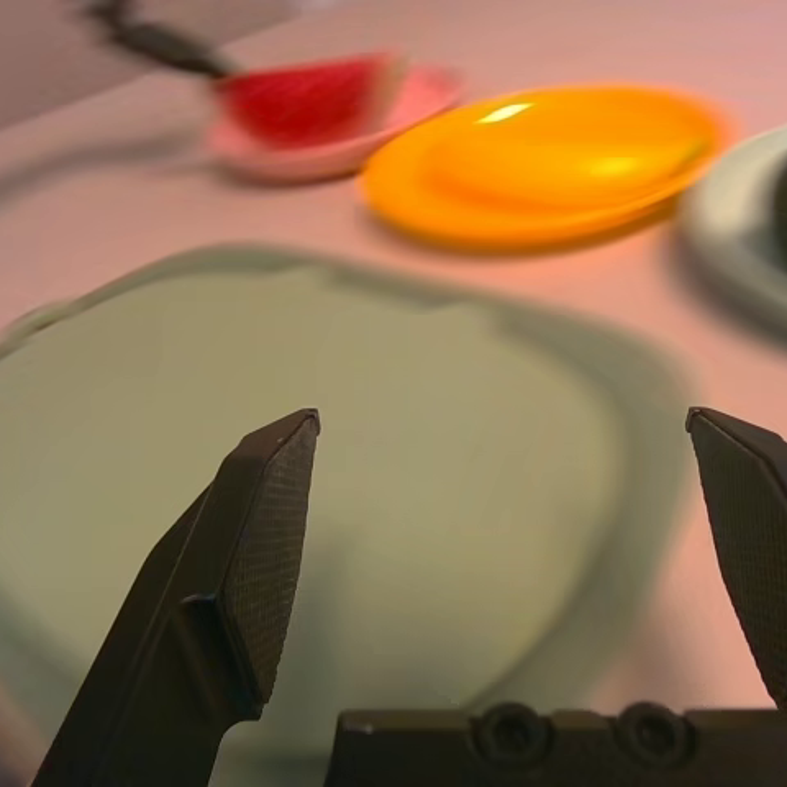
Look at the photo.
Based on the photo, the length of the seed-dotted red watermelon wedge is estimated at 4 in.
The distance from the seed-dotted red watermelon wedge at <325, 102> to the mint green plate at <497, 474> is 12 in.
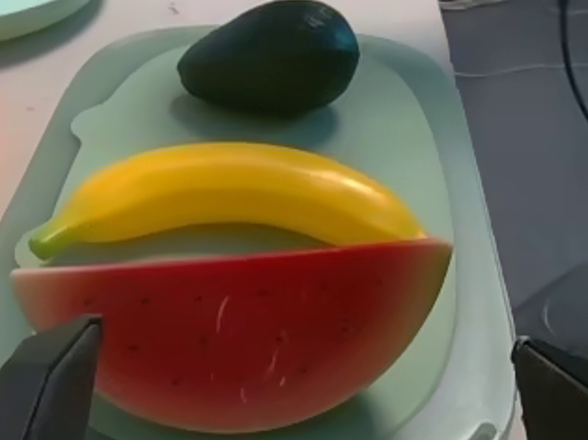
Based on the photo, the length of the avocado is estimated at 4 in.
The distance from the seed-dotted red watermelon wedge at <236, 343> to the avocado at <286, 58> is 8 in.
